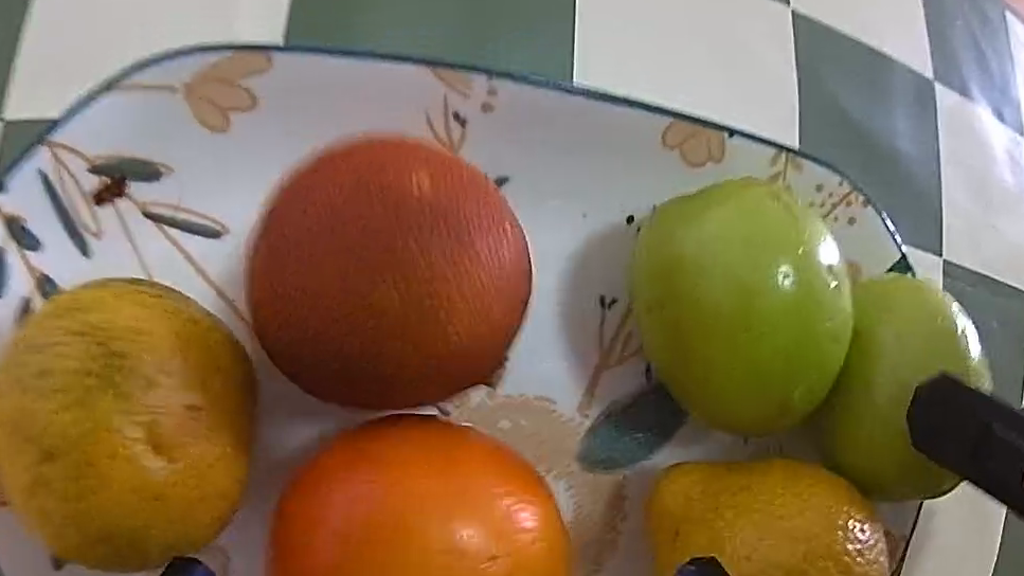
Which half of the picture would contain the part of the floral plate near 97,161, left or right, after a flip that keeps the left and right edges where they are? left
Working leftmost-first in the camera view, which should be grasped before the other, the yellow citrus or the dark orange near 390,270? the yellow citrus
To shift a zoomed-in viewing window from the dark orange near 390,270 over to the yellow citrus, would the window move right or left? left
Moving your eyes upward from the bottom of the picture, which do you hit first: the yellow citrus or the yellow lemon? the yellow lemon
